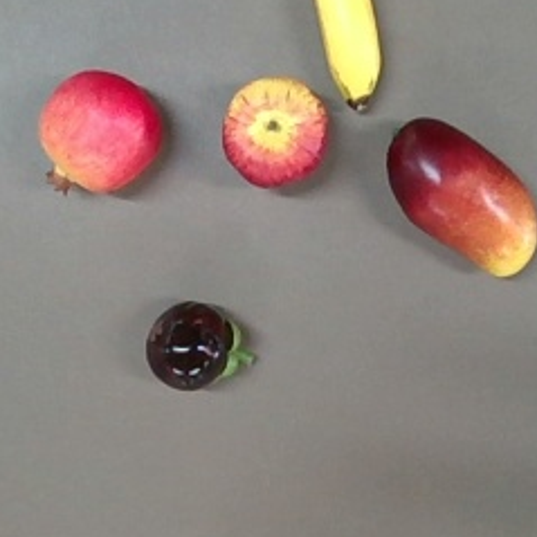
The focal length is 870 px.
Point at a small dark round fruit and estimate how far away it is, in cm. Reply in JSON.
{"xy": [189, 347], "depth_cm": 59.3}
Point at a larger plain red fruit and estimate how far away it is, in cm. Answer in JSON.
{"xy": [104, 131], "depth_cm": 55.9}
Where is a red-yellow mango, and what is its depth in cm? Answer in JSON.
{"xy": [463, 198], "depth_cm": 56.1}
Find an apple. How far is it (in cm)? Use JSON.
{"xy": [277, 135], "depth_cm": 55.4}
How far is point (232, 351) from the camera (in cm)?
61.0
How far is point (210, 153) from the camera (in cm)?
62.2
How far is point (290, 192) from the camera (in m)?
0.623
